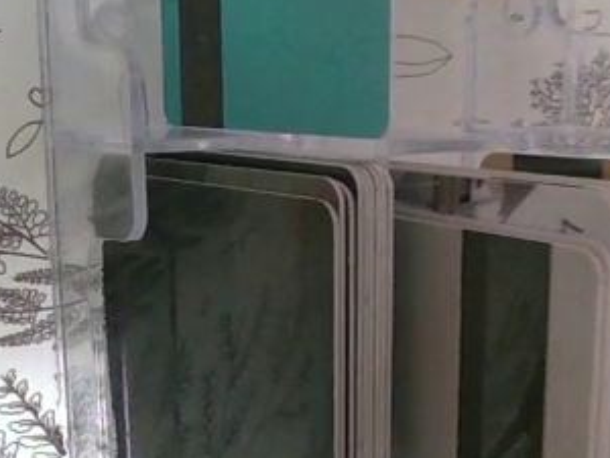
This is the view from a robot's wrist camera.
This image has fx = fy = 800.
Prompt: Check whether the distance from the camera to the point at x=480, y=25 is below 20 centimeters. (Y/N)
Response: Y

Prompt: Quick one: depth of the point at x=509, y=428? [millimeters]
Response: 98 millimeters

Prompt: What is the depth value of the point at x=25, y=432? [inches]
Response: 5 inches

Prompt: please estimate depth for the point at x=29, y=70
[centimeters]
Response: 13 centimeters

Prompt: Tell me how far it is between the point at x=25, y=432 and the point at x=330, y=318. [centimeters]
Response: 7 centimeters

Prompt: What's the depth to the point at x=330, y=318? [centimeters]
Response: 10 centimeters

